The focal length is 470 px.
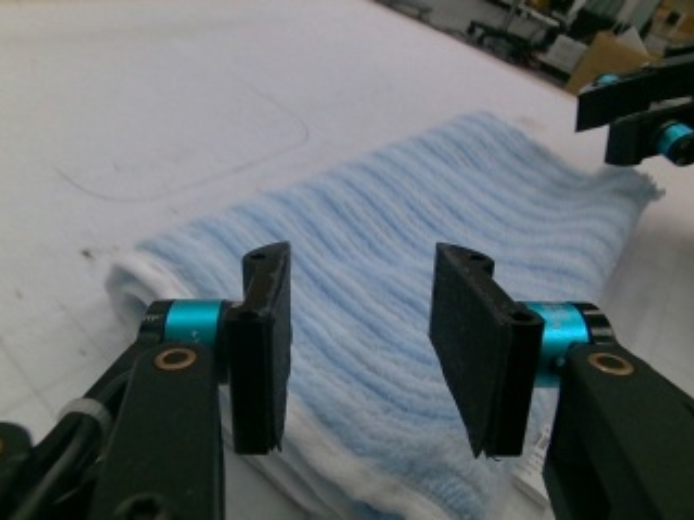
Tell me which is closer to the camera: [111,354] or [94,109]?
[111,354]

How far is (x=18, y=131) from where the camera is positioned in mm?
206

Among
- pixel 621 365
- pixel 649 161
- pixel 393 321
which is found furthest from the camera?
pixel 649 161

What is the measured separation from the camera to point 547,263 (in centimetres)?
23.0

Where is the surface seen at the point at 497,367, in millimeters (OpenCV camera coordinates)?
(23, 17, 75)

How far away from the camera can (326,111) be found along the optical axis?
314 mm

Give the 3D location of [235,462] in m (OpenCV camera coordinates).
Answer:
(-0.030, 0.053, 0.122)

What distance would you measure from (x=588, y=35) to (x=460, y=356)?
12.179ft

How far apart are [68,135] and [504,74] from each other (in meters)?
0.439

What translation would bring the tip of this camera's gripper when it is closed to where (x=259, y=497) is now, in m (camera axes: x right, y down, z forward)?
(-0.025, 0.054, 0.007)

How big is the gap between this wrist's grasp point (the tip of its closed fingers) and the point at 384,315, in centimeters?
6.2

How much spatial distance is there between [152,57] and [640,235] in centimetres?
33.6

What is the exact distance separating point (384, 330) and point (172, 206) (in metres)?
0.105

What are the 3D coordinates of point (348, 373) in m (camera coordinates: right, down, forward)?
(0.000, 0.035, 0.146)

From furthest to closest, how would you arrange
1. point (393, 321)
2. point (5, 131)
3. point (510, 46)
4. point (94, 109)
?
point (510, 46), point (94, 109), point (5, 131), point (393, 321)

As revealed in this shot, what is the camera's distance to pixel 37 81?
0.795 feet

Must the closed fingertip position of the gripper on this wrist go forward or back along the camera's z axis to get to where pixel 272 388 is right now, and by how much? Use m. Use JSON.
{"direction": "back", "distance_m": 0.038}

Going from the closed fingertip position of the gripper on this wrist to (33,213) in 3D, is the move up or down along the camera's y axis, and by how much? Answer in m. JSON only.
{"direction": "up", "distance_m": 0.025}

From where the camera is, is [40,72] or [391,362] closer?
[391,362]

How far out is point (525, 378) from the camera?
0.075 m

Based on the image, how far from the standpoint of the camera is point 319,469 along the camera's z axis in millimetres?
100

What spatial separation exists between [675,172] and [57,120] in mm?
467

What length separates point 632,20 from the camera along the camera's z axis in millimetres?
3036

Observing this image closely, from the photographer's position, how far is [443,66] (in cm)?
46.8

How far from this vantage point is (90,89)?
0.250 meters

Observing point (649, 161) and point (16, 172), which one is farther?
point (649, 161)

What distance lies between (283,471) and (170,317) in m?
0.056
